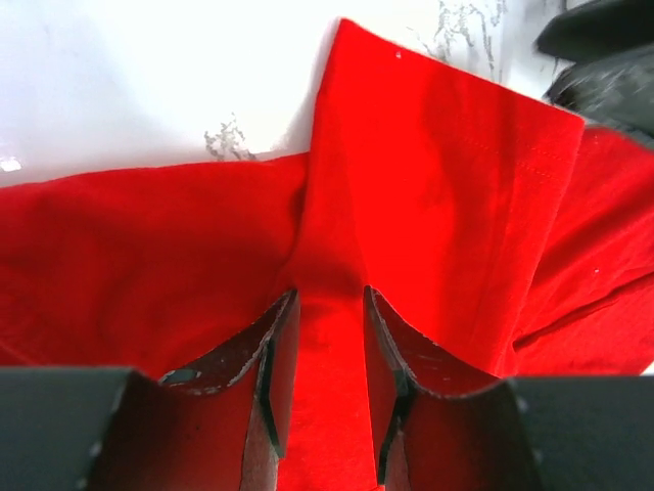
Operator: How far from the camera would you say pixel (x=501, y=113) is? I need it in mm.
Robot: ~142 millimetres
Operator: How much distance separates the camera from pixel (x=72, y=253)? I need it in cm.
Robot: ~9.9 centimetres
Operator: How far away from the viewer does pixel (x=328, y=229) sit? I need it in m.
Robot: ~0.139 metres
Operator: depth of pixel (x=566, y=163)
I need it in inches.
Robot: ~5.7 inches
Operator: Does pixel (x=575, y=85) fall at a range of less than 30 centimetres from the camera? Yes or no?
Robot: yes
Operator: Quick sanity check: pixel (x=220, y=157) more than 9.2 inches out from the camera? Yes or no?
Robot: no
